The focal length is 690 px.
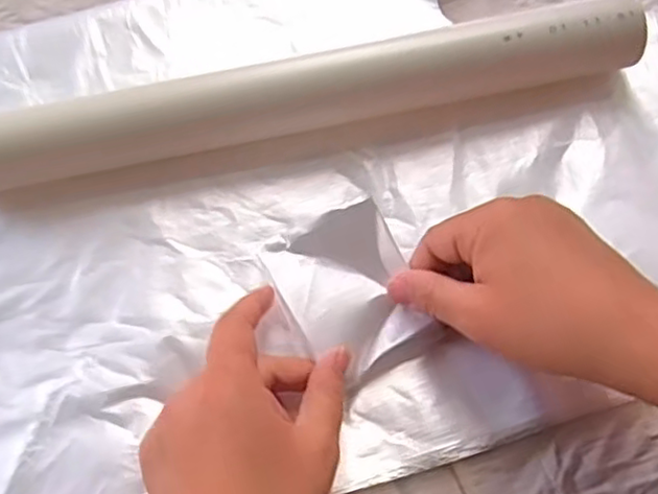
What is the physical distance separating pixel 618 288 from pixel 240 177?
194 mm

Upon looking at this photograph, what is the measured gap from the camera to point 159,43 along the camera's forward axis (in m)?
0.394

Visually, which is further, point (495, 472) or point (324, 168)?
point (324, 168)

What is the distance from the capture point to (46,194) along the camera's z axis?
13.98 inches

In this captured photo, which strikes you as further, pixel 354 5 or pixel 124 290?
pixel 354 5

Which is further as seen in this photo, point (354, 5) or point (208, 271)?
point (354, 5)

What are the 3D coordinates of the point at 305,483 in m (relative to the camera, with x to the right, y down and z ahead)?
(-0.009, 0.090, 0.265)

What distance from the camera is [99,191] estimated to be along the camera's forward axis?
14.14 inches

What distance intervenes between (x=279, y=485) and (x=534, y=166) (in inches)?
8.21

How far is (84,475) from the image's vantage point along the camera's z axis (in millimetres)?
310

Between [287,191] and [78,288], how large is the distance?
117mm

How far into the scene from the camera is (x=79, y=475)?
1.018ft

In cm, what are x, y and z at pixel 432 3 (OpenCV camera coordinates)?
(6.0, -14.2, 40.1)

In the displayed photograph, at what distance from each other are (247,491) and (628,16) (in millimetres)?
293

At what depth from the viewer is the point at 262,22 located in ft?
1.321

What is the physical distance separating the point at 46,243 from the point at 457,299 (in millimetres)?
209

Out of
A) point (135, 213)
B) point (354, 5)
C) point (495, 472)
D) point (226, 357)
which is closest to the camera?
point (226, 357)

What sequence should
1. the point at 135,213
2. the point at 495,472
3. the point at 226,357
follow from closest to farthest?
the point at 226,357 → the point at 495,472 → the point at 135,213

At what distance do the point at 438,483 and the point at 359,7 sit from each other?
0.870 feet

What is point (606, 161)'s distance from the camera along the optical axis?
1.190 feet

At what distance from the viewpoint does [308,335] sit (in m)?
0.323

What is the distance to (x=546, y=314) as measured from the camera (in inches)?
10.87

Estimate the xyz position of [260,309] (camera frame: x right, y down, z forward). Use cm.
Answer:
(-3.1, 2.9, 31.4)
